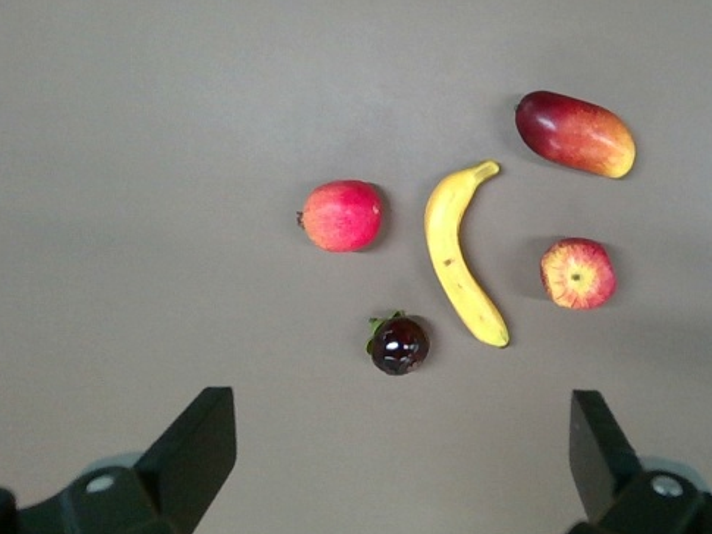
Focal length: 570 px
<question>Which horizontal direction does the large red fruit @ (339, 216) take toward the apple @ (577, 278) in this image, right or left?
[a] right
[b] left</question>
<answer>a</answer>
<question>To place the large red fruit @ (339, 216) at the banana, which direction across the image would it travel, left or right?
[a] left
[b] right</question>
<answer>b</answer>
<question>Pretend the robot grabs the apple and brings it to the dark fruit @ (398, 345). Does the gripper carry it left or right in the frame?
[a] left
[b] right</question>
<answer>a</answer>
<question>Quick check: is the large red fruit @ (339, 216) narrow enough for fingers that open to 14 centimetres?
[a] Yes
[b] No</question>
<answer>a</answer>
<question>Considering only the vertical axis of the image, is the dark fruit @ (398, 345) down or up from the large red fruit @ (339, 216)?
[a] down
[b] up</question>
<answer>a</answer>
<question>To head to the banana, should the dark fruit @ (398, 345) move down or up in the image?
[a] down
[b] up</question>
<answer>b</answer>
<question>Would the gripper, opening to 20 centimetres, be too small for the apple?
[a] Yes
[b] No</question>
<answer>b</answer>
